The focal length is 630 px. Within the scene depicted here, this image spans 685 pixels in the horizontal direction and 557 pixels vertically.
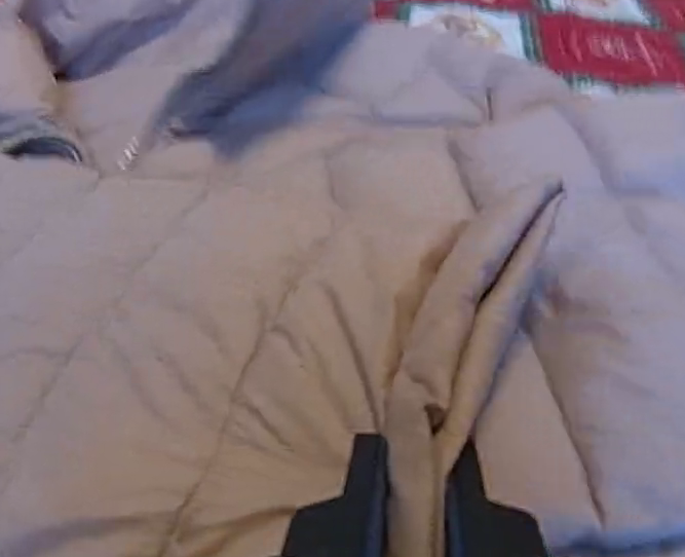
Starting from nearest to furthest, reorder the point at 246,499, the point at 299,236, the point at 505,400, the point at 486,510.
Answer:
the point at 486,510 → the point at 246,499 → the point at 505,400 → the point at 299,236

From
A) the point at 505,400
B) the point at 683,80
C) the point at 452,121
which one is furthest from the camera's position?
the point at 683,80

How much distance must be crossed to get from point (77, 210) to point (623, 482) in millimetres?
201

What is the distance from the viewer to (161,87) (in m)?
0.308

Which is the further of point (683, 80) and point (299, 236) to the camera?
point (683, 80)

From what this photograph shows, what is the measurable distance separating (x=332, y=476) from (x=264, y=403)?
0.023 metres

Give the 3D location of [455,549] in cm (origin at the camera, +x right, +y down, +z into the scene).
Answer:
(1.5, 3.8, 8.3)

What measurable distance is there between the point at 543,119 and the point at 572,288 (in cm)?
8.4

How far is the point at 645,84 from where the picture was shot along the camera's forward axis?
32.0 cm

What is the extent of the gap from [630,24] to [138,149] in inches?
13.15

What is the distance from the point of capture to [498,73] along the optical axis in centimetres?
29.0

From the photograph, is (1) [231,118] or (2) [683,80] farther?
(2) [683,80]

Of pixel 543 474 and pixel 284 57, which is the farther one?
pixel 284 57

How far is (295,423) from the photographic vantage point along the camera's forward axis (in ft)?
0.435

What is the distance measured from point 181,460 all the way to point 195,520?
0.014 meters

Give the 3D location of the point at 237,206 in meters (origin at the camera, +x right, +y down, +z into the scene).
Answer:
(-0.035, -0.024, 0.205)

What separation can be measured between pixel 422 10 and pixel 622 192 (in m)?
0.260

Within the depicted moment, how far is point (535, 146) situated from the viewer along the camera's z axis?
212mm

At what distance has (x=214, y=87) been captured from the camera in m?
0.267

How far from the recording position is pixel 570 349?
15.3cm

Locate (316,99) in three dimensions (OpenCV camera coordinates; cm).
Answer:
(-1.3, -8.3, 28.4)

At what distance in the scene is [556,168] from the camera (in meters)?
0.203

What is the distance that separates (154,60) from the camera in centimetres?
34.3
